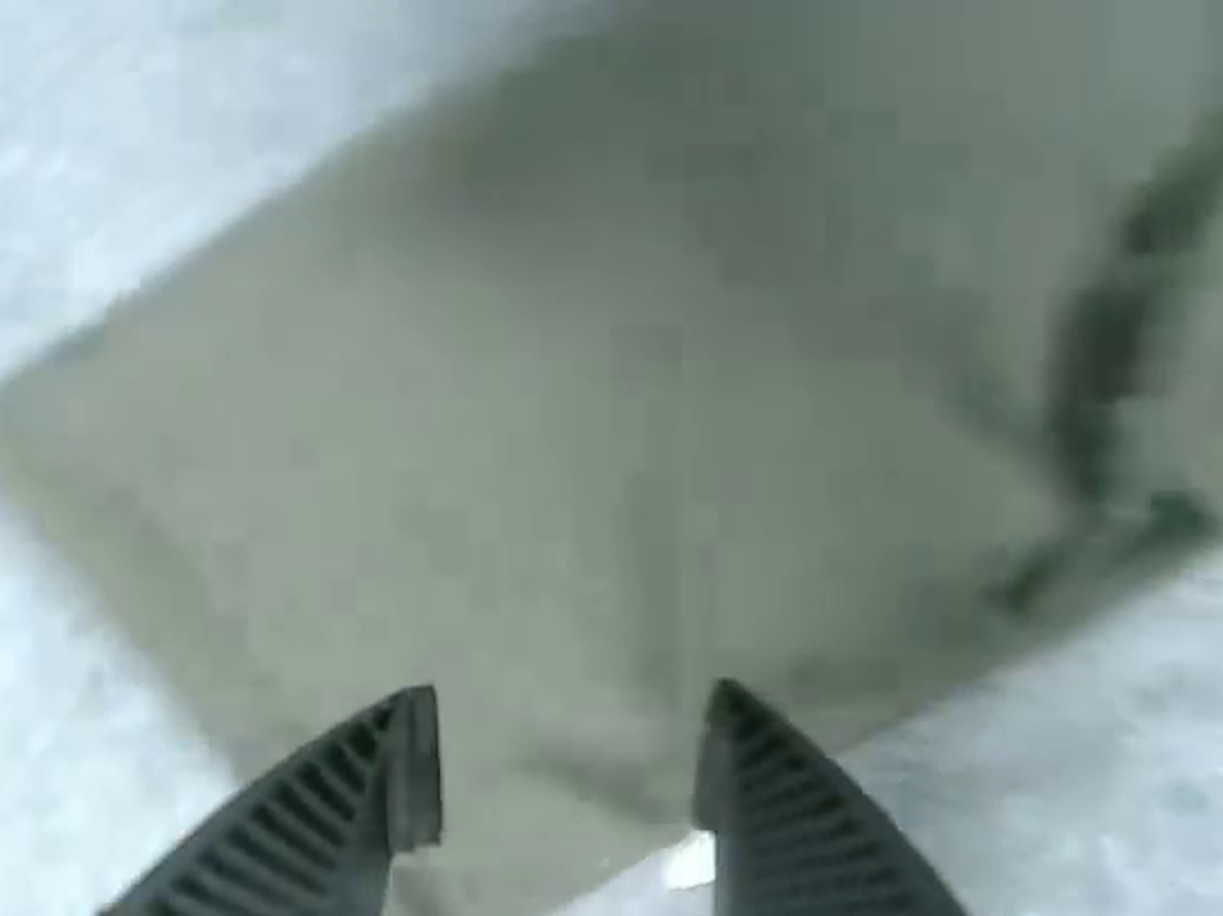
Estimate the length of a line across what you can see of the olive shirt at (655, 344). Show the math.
Actual size ≈ 16.0 cm
Edge pixels: (501, 61), (868, 735)
Size in pixels = √((868 − 501)² + (735 − 61)²) = 767 px
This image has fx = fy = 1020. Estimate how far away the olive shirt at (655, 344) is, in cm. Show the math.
Depth = focal length × actual size ÷ size in pixels = 1020 × 16.0 ÷ 767 = 21.3 cm
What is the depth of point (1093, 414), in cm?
20.5
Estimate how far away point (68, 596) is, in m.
0.221
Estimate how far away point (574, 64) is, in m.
0.188
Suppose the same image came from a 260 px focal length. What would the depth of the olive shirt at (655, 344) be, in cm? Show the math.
Depth = focal length × actual size ÷ size in pixels = 260 × 16.0 ÷ 767 = 5.4 cm
